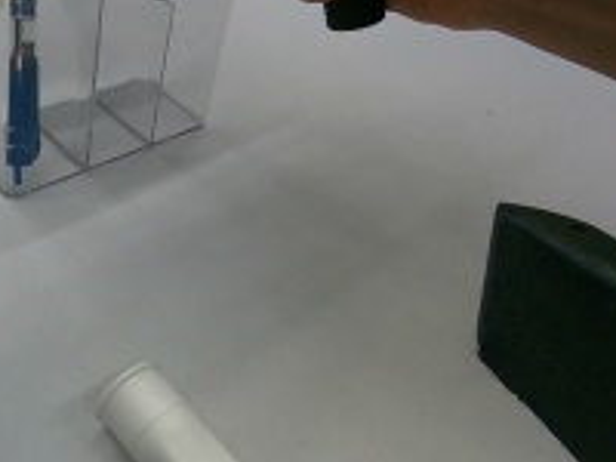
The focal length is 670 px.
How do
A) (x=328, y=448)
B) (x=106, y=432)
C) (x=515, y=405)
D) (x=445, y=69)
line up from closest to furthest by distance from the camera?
(x=106, y=432) → (x=328, y=448) → (x=515, y=405) → (x=445, y=69)

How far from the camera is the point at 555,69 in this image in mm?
556

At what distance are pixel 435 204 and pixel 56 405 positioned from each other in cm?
22.8

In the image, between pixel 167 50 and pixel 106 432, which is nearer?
pixel 106 432

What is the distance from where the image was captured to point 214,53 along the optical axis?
33.4 cm

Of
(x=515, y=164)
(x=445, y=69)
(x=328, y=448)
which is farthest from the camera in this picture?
(x=445, y=69)

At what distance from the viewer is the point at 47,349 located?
233 millimetres

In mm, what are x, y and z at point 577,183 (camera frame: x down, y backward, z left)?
(-29, -429, -154)

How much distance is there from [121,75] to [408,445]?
191 millimetres

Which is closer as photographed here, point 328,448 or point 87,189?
point 328,448

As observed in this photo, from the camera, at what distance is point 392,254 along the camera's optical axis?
0.331 m

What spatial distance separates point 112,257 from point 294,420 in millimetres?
100

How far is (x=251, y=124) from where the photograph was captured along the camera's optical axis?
0.385 m

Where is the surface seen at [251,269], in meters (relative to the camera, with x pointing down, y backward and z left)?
(0.017, -0.295, 0.026)

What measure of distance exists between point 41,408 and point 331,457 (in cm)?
10.0

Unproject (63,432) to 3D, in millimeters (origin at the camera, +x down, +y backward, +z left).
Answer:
(67, -212, 80)

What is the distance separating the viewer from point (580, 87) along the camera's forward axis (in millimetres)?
540

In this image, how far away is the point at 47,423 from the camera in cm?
21.2

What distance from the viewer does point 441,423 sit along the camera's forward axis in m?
0.264

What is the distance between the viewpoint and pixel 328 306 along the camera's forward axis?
0.957ft

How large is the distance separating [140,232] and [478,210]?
185mm

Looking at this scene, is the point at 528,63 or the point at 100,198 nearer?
the point at 100,198

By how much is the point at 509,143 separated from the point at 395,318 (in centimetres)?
19.4
